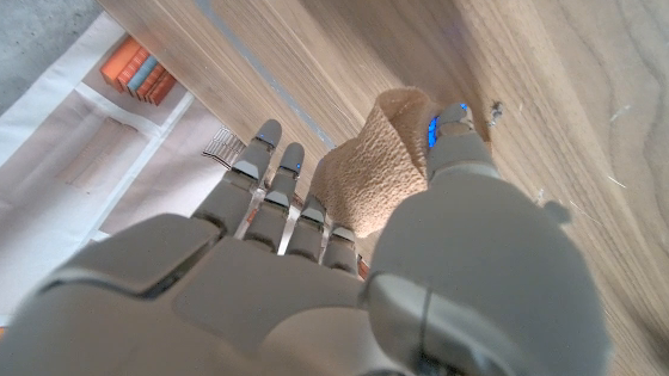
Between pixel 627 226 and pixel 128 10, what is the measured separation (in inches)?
26.20

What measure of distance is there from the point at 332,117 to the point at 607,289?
357 mm

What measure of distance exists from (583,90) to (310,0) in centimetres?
21.2

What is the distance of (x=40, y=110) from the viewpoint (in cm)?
42.1

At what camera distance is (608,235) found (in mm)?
251

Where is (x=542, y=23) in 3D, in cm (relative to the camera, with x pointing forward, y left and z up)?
(16.6, -12.4, 9.1)

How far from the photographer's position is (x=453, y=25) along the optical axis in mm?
191

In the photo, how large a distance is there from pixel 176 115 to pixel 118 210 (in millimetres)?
194

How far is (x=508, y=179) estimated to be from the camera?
26.4 cm

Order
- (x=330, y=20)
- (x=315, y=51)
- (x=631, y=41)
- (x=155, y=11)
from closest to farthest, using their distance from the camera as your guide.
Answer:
(x=631, y=41) < (x=330, y=20) < (x=315, y=51) < (x=155, y=11)

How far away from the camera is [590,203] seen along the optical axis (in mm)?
236

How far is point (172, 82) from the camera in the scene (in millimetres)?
517

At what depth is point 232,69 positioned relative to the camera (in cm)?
38.0

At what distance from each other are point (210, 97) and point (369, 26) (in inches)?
14.39

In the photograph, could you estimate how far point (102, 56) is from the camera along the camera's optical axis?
0.467m

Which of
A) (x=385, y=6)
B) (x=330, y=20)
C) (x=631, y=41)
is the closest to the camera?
(x=631, y=41)

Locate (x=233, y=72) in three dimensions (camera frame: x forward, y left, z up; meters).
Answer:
(0.383, 0.147, 0.155)

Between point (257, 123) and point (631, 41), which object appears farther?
point (257, 123)

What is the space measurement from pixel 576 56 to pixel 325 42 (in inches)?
7.41

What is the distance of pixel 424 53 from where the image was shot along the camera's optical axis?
0.707 feet

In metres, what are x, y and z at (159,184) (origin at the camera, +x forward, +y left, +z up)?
(0.494, 0.335, 0.006)

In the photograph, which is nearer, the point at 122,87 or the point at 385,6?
the point at 385,6

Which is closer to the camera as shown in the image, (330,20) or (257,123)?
(330,20)
